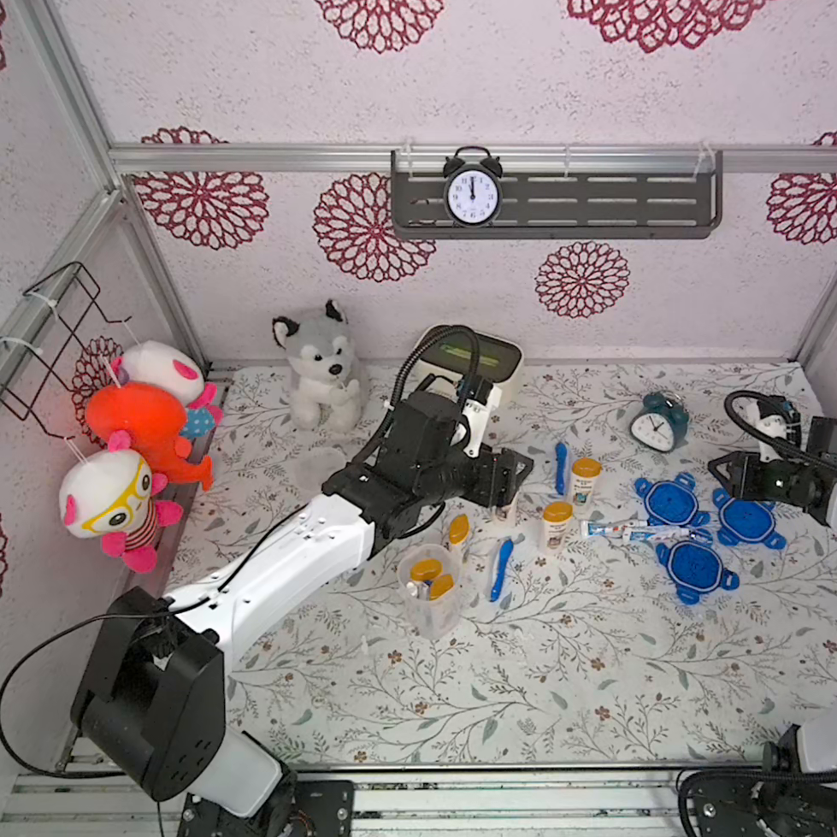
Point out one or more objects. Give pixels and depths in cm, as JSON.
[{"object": "orange red plush toy", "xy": [150, 414], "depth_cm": 90.7}, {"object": "green teal alarm clock", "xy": [661, 424], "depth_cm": 107.0}, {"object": "white pink plush", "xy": [151, 362], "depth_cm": 95.7}, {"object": "grey husky plush toy", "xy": [327, 381], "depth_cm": 101.7}, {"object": "white plush with glasses", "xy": [109, 492], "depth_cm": 81.7}]
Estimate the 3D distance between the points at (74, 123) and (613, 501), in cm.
96.6
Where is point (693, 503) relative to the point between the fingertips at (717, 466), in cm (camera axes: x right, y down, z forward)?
-1.7, 6.4, 5.6
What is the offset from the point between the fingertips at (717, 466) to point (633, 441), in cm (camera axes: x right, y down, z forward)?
-9.5, -3.4, 13.4
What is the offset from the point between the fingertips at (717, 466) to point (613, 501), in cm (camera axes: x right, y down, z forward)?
-14.6, 6.2, 6.8
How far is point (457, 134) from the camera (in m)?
0.936
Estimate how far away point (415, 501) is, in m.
0.627
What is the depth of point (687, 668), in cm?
87.3
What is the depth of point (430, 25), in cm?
82.5
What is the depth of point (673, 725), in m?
0.825
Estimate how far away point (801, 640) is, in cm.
90.2
